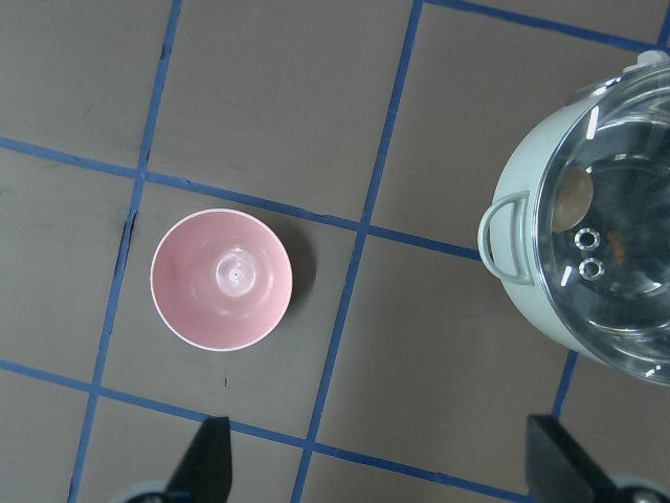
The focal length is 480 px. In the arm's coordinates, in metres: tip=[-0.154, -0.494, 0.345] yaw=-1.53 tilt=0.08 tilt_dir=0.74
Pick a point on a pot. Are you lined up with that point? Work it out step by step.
Pot: pixel (573, 236)
Where the gripper would land: (366, 292)
Offset right in the picture: about 0.187 m
Offset up in the picture: about 0.057 m
Picture right, in the arm's axes = (cos(yaw), sin(yaw)) = (cos(-1.53), sin(-1.53)) = (0.041, -0.999)
Picture up, in the arm's axes = (-sin(yaw), cos(yaw)) = (0.999, 0.041)
Move = offset right * picture right + offset up * picture up = 0.187 * (0.041, -0.999) + 0.057 * (0.999, 0.041) = (0.065, -0.184) m
New position = tip + move = (-0.154, -0.494) + (0.065, -0.184) = (-0.089, -0.678) m
Length of the move = sqrt(0.065^2 + (-0.184)^2) = 0.195 m
Lined up (within 0.02 m)? 0.195 >= 0.02, so no
